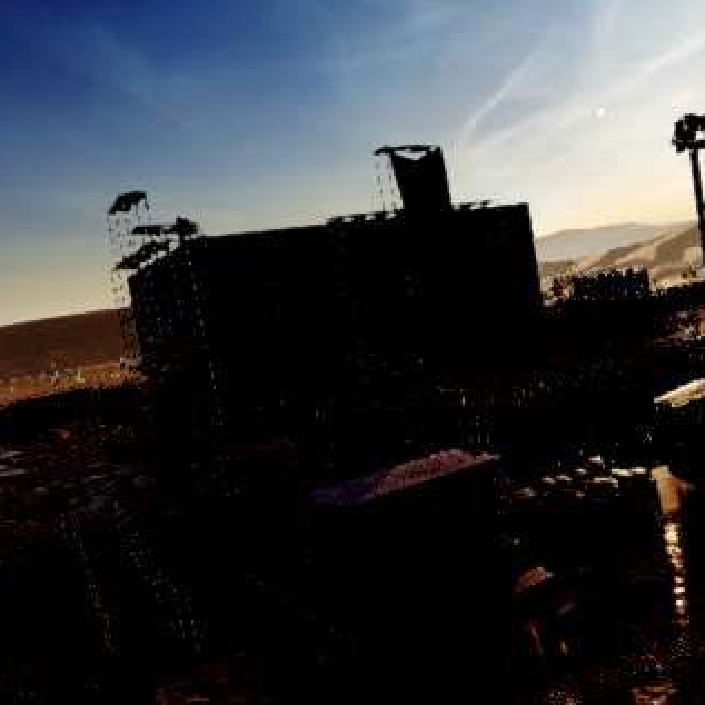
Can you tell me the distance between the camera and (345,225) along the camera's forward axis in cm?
4519

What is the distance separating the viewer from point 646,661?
12.3 meters

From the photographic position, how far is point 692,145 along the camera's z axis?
2148 centimetres

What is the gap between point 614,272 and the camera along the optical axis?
2260 inches

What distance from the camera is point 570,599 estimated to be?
1451cm

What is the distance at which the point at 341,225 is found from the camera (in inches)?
1775

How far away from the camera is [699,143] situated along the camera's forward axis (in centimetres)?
2133

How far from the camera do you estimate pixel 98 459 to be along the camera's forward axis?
44368 millimetres
